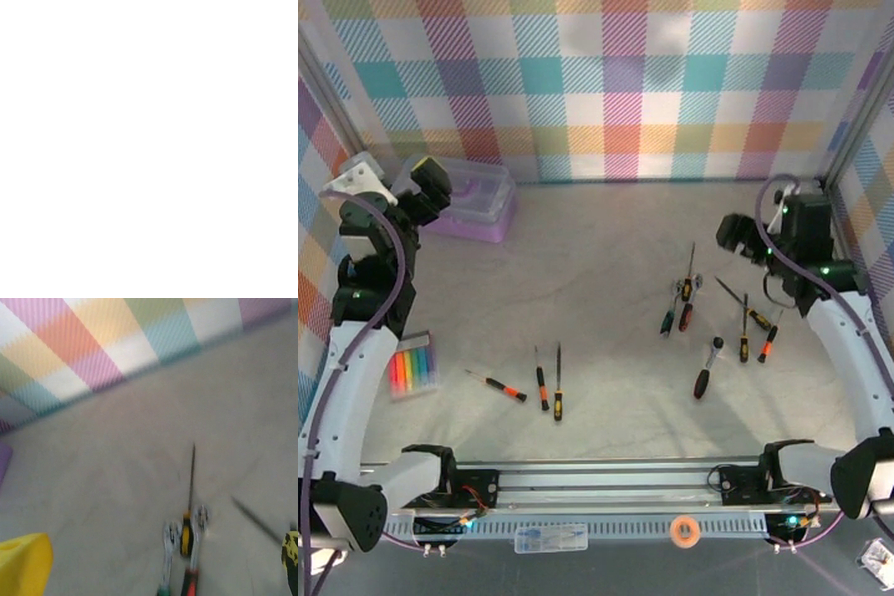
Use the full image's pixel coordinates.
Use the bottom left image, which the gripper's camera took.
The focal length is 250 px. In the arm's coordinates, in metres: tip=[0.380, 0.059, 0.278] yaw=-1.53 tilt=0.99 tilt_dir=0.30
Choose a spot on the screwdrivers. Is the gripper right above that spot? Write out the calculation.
Screwdrivers: at (185, 535)
Where the gripper would land: (245, 570)
Error right in the picture ~ -0.071 m
Error up in the picture ~ 0.045 m
Picture right, in the arm's axes = (cos(yaw), sin(yaw)) = (cos(-1.53), sin(-1.53)) = (0.041, -0.999)
Picture up, in the arm's axes = (-sin(yaw), cos(yaw)) = (0.999, 0.041)
Move = error right * picture right + error up * picture up = -0.071 * (0.041, -0.999) + 0.045 * (0.999, 0.041) = (0.042, 0.073) m
Goal = tip + move = (0.380, 0.059) + (0.042, 0.073) = (0.422, 0.132) m
Distance to move = sqrt(0.042**2 + 0.073**2) = 0.084 m
Lined up (within 0.02 m)? 0.084 >= 0.02, so no
